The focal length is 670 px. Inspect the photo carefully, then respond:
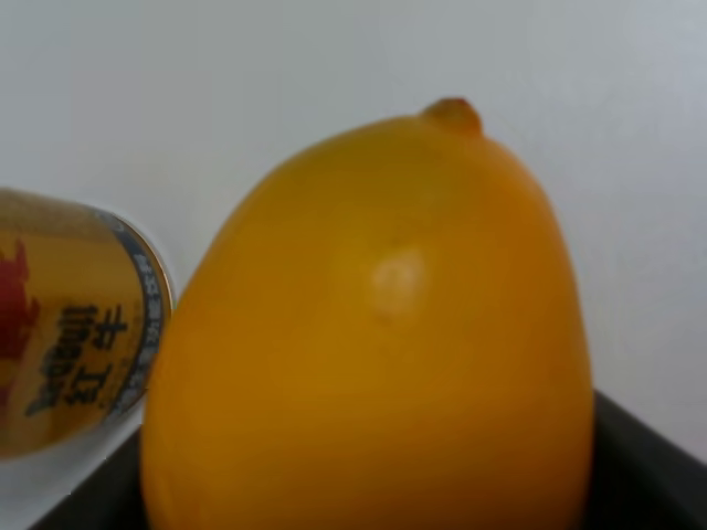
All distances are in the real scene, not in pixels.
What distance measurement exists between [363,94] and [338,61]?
0.036ft

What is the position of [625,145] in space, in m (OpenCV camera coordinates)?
(0.060, -0.026, 0.150)

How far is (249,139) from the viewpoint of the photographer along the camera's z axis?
17.3 centimetres

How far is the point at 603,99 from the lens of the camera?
152 millimetres

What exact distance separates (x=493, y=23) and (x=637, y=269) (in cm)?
6.6

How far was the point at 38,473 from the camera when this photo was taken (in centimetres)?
17.9

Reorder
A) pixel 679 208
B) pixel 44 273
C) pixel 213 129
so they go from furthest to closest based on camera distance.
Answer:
1. pixel 213 129
2. pixel 679 208
3. pixel 44 273

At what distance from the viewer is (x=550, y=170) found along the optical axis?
154 mm

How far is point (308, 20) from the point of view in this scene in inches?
6.77

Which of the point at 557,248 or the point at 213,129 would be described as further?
the point at 213,129

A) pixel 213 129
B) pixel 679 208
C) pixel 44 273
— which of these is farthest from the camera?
pixel 213 129

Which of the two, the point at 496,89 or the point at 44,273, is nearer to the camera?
the point at 44,273

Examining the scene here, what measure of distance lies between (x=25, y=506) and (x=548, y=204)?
15.5 centimetres

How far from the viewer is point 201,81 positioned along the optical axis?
178mm

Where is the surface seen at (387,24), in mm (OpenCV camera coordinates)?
(9, -58, 167)

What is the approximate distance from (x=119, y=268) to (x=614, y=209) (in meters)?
0.112

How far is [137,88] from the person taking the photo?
0.598ft

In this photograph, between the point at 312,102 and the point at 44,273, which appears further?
the point at 312,102

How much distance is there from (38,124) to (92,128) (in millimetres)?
17

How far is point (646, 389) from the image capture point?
144 millimetres

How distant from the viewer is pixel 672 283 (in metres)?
0.145

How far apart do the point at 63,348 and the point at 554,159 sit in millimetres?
111

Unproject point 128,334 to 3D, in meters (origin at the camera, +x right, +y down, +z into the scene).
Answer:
(-0.050, 0.017, 0.153)
